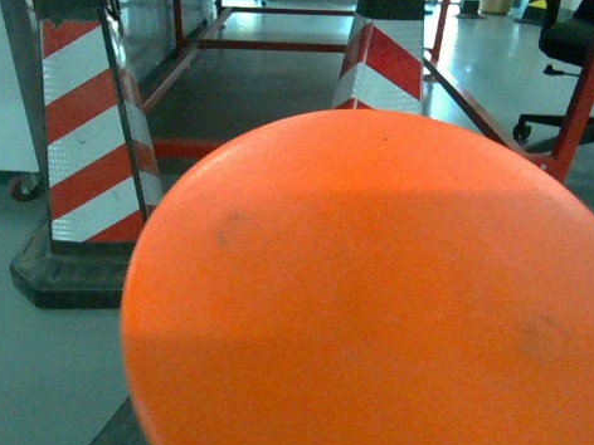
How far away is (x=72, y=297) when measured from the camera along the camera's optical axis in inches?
36.78

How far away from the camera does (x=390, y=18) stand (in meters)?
0.885

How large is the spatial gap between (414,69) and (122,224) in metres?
0.618

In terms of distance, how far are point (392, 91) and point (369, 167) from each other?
89.5 centimetres

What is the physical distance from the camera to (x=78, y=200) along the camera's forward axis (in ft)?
3.077

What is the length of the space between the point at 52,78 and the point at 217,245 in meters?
0.903

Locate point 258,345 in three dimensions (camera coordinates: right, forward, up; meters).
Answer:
(-0.006, 0.071, -0.017)

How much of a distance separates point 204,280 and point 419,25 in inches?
36.43

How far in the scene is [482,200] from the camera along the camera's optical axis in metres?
0.080

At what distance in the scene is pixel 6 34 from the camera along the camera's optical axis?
3.470ft

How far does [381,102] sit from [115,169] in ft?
1.657

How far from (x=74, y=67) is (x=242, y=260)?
2.934ft

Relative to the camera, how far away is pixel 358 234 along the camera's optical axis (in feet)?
0.252

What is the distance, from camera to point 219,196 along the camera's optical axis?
82mm

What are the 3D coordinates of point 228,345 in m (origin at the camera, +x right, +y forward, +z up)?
(-0.010, 0.072, -0.018)

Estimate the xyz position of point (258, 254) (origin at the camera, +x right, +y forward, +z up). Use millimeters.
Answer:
(-6, 77, -5)

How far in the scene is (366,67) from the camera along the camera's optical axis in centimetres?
91.2

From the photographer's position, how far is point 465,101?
180.2 cm
